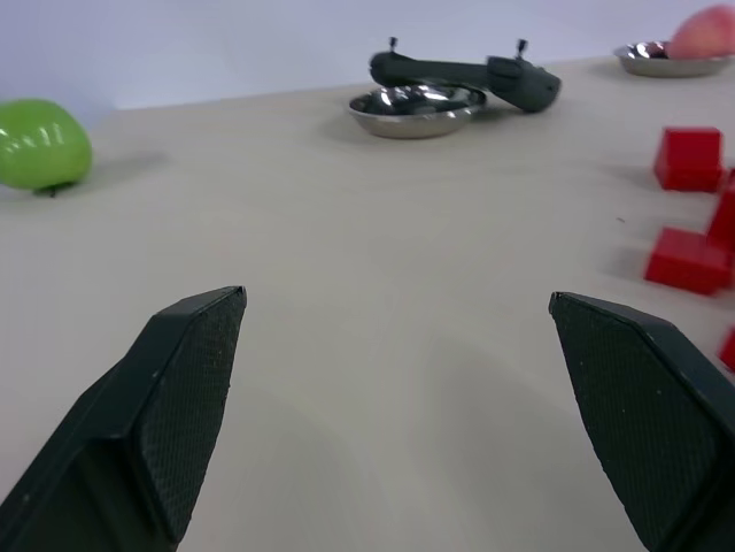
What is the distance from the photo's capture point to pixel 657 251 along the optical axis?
208mm

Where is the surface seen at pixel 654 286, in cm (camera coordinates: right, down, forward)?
(13.7, 0.5, 21.6)

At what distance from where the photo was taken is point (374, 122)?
0.44m

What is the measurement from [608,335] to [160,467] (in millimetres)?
75

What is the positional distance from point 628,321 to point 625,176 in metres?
0.30

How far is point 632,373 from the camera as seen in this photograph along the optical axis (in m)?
0.07

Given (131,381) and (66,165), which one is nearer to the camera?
(131,381)

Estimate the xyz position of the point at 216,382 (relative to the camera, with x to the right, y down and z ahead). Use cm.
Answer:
(-2.8, 1.9, 8.3)

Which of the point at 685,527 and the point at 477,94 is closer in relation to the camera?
the point at 685,527

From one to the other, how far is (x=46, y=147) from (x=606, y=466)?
0.46 meters

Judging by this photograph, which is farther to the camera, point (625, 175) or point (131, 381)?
point (625, 175)

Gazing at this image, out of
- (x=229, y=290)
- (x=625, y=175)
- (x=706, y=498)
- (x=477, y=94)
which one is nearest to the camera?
(x=706, y=498)

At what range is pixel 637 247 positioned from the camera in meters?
0.24

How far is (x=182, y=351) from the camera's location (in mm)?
68

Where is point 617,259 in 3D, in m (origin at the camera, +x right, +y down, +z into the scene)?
(0.132, -0.010, 0.238)

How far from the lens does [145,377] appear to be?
62 millimetres

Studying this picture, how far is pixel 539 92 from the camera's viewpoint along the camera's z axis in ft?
1.45

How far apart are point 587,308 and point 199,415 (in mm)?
73

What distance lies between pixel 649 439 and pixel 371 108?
460 mm

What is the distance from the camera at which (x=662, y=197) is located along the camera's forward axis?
0.961 feet

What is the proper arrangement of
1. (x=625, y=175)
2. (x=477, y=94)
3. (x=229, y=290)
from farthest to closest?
(x=477, y=94) > (x=625, y=175) > (x=229, y=290)

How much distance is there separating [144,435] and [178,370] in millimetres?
11

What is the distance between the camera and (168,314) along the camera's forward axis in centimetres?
7.6
